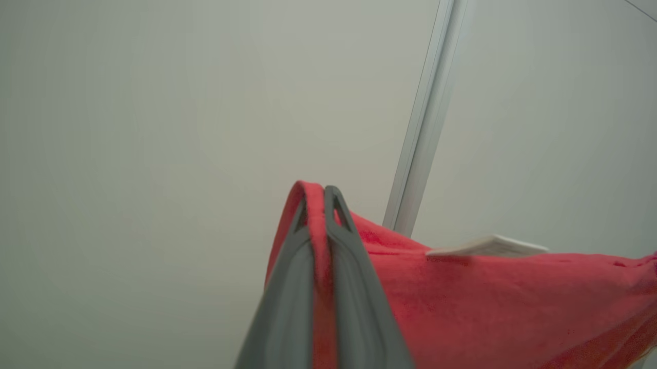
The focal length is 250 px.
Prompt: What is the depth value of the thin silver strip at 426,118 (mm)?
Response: approx. 497 millimeters

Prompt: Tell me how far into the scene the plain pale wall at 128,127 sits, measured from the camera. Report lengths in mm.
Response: approx. 376 millimeters

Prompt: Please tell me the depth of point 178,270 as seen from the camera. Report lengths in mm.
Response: approx. 410 millimeters

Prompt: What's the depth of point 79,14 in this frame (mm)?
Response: approx. 330 millimeters

